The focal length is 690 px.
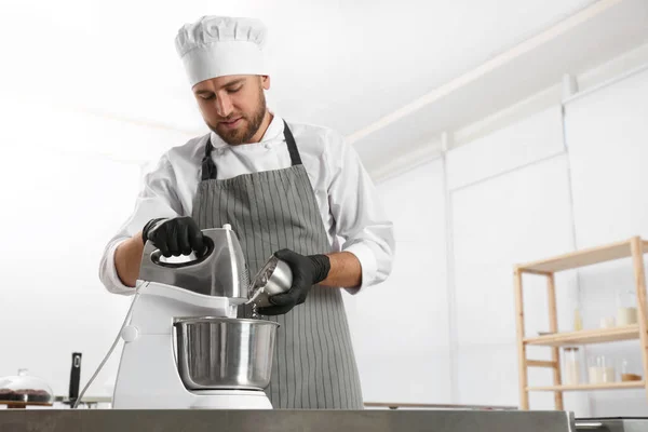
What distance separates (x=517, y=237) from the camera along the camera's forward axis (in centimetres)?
463

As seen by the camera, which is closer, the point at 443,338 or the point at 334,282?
the point at 334,282

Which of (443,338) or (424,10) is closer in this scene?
(424,10)

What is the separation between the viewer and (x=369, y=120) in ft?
17.8

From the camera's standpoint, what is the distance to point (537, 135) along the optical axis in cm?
456

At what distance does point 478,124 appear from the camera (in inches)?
204

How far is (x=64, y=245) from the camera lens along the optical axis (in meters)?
5.24

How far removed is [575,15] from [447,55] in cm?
83

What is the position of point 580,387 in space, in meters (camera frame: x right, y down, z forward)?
(1.35, 0.90, 3.65)

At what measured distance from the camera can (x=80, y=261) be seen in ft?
17.4

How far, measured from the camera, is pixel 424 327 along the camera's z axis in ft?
17.6

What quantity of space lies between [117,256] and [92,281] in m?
4.39

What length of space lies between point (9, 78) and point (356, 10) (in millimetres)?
2549

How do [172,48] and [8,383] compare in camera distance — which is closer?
[8,383]

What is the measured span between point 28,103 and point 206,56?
4.28 meters

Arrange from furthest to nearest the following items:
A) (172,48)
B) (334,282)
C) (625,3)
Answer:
(172,48), (625,3), (334,282)

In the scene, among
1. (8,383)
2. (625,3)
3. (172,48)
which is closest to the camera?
(8,383)

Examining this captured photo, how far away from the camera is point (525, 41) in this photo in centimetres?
425

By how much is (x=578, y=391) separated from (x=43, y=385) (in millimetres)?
2921

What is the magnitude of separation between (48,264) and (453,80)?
3235 mm

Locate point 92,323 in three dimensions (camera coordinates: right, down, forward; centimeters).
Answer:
(-178, 82, 530)

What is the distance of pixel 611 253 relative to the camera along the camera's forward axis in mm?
3686

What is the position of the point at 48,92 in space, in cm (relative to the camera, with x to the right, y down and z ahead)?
(-201, -90, 505)
